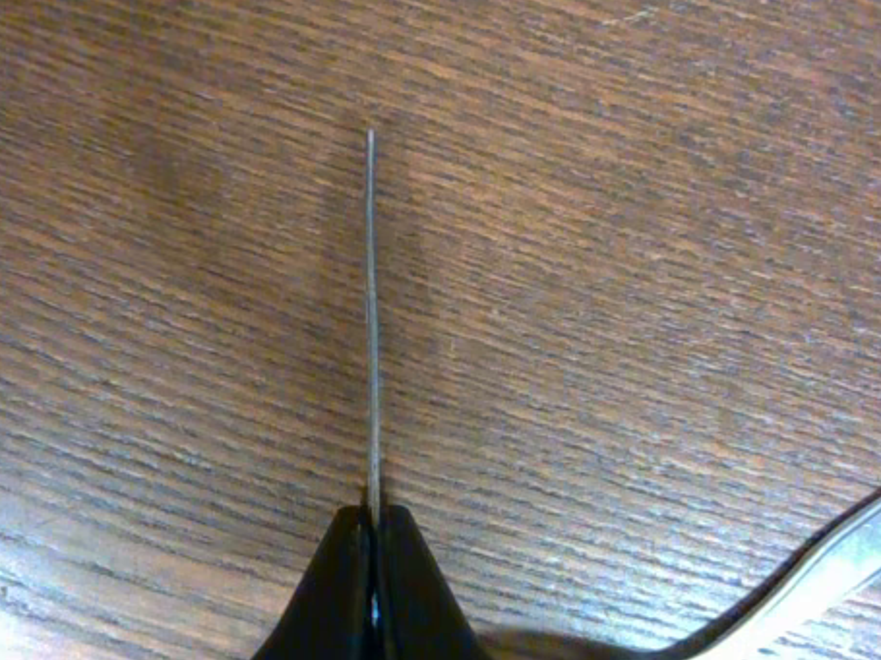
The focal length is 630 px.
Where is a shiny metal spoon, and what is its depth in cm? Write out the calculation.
Position in the image: (874, 539)
Edge pixels: (830, 533), (869, 584)
Span in the image = sqrt((869 - 830)^2 + (584 - 533)^2) = 64 px
Physical span ≈ 1.1 cm
Distance = focal length * physical span / span in the image = 630 * 1.1 / 64 = 10.8 cm
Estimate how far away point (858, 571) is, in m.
0.100
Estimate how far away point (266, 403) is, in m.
0.099
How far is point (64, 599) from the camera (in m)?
0.101
